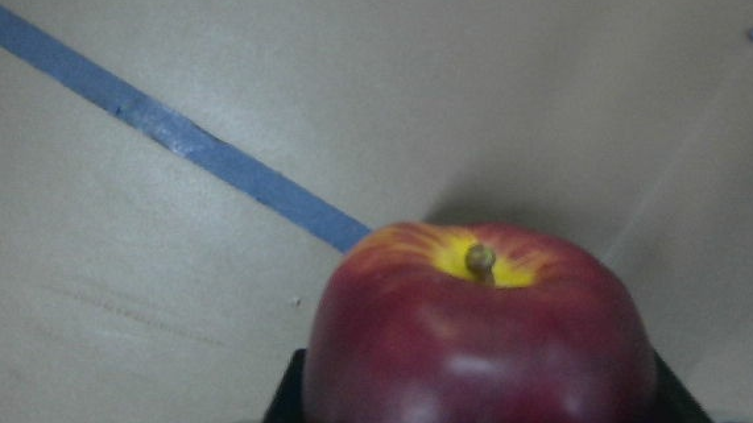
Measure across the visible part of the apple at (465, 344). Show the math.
Physical size: about 6.9 cm
Opposite edges: (309, 344), (649, 344)
Size in pixels = 649 - 309 = 340 px
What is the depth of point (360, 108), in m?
0.163
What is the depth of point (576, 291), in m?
0.124
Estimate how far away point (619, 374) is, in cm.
11.5
